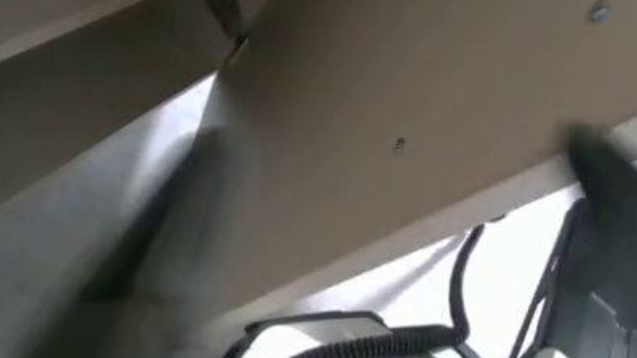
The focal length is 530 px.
Pixel (229,61) appears at a camera distance of 664 millimeters.
Along the camera's viewing axis, pixel (463,298) is 944 millimeters out.
Ranking pixel (100,234) and pixel (311,330) by depth, the farther comes out as pixel (100,234).
The distance between the lens and pixel (250,42) is 621 millimeters.
The distance from the camera to pixel (10,135) is 543 millimeters.
The distance between the camera and pixel (24,275) comes out to 624 millimeters.
